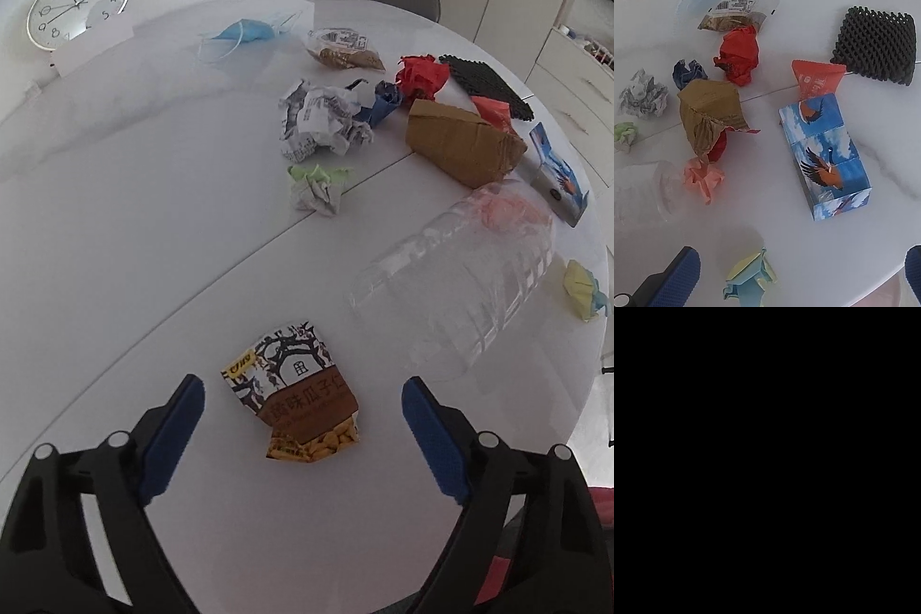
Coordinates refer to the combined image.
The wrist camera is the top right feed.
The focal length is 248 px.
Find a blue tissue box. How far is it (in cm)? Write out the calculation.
Position in the image: (823, 156)
Opposite edges: (807, 99), (845, 211)
Apparent span = sqrt((845 - 807)**2 + (211 - 99)**2) = 118 px
Real span ~ 10.0 cm
Depth = focal length * real span / apparent span = 248 * 10.0 / 118 = 21.0 cm
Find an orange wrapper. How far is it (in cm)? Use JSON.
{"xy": [817, 80], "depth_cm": 22.9}
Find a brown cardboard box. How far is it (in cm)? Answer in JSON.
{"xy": [710, 112], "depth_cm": 20.4}
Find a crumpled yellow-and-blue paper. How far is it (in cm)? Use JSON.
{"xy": [750, 281], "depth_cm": 17.8}
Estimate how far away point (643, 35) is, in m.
0.331
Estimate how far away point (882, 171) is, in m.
0.226
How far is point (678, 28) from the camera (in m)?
0.323
